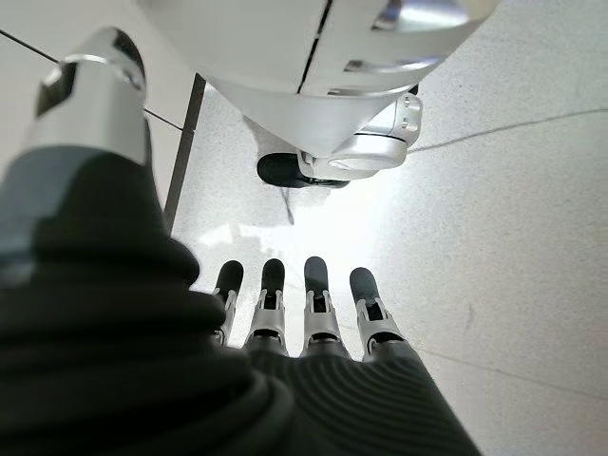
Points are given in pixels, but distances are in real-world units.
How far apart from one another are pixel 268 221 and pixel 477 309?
435mm

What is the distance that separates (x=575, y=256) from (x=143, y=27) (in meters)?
0.814

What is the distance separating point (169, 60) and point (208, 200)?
247 mm

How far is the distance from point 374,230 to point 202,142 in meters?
0.381

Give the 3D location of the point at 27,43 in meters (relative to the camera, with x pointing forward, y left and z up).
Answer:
(0.248, 0.211, 0.138)

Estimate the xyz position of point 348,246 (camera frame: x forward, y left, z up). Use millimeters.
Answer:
(589, -126, -70)

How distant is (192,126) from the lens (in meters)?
0.570

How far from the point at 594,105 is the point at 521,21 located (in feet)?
0.691

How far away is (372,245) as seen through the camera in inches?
23.24

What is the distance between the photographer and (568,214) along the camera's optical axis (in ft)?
1.897

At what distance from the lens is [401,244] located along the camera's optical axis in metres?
0.590

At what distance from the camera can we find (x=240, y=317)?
1.923ft

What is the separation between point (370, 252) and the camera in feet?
1.935

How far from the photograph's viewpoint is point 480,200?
585 millimetres

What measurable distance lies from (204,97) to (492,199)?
1.928ft

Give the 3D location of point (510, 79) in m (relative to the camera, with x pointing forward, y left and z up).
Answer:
(0.581, -0.429, 0.251)

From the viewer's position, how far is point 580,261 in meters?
0.579

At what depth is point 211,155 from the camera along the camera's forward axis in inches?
23.01
